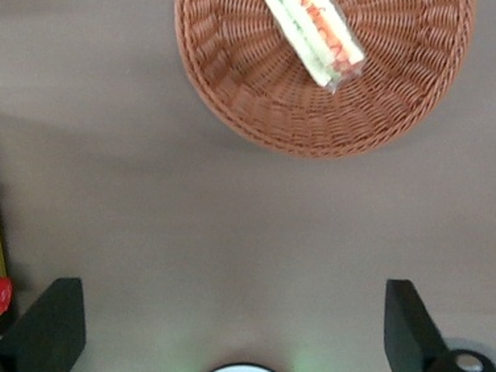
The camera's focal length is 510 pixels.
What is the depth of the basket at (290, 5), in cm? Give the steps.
True span ~ 29.0 cm
Edge pixels: (176, 5), (474, 5)
Span in the image = 474 - 176 = 298 px
Depth = focal length * true span / span in the image = 510 * 29.0 / 298 = 49.6 cm
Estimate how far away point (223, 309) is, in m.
0.68
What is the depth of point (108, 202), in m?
0.62
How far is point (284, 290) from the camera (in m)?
0.67
